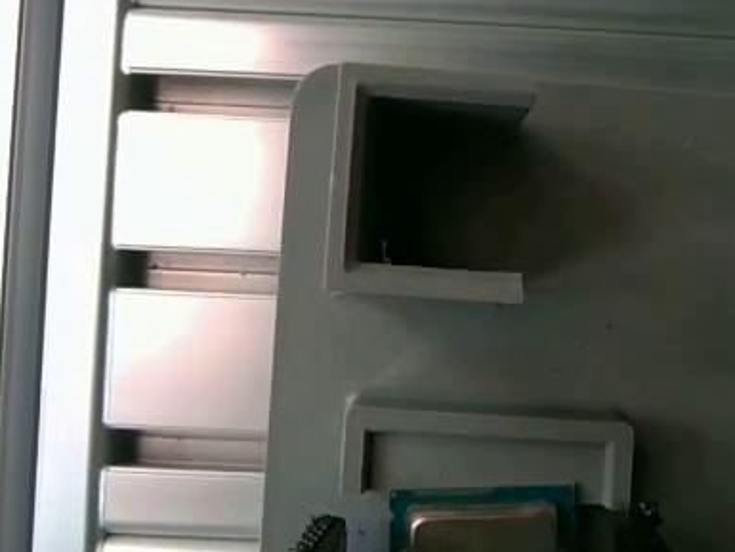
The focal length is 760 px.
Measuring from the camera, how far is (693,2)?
0.166m

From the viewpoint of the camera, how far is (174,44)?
0.572 feet

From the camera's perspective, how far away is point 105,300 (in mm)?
177

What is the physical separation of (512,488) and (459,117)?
0.075m

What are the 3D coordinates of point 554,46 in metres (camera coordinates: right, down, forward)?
(0.043, -0.052, 0.168)

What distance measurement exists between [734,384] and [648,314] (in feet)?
0.080

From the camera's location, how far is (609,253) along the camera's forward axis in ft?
0.528

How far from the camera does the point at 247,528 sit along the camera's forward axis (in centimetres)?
17.4

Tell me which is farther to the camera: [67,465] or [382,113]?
[67,465]

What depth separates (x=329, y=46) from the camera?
0.172 meters

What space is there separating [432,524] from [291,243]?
0.214 feet

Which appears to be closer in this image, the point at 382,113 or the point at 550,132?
the point at 382,113

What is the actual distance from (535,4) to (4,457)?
0.158 metres

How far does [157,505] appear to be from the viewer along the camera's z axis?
177 millimetres

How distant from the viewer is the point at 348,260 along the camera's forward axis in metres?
0.126

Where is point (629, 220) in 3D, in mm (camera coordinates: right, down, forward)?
(57, -12, 160)

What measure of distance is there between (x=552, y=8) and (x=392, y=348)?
86 mm

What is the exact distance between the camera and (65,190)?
0.580 feet

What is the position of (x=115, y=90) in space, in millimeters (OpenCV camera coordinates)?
(-57, -42, 176)

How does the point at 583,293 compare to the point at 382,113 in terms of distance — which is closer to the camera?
the point at 382,113

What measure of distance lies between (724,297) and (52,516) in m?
0.157
